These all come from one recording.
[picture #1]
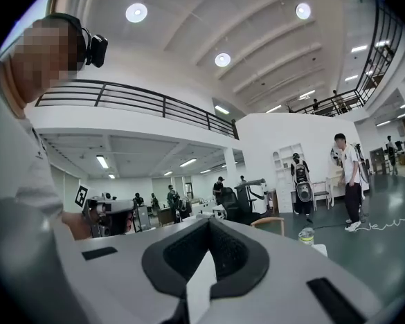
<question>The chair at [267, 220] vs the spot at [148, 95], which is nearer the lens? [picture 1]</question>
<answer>the chair at [267, 220]</answer>
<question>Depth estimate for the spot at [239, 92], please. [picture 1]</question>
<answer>5.3m</answer>
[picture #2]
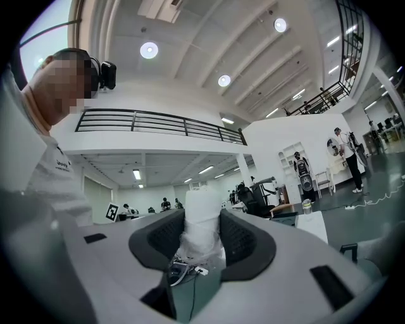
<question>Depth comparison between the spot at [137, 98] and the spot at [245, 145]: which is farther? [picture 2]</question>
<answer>the spot at [245, 145]</answer>
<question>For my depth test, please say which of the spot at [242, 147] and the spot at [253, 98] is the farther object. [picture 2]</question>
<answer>the spot at [253, 98]</answer>
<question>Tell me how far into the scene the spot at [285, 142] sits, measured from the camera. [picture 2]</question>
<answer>2.8m</answer>
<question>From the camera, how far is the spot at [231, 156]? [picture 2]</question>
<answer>4.5m</answer>
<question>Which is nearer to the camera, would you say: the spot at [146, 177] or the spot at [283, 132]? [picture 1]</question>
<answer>the spot at [283, 132]</answer>
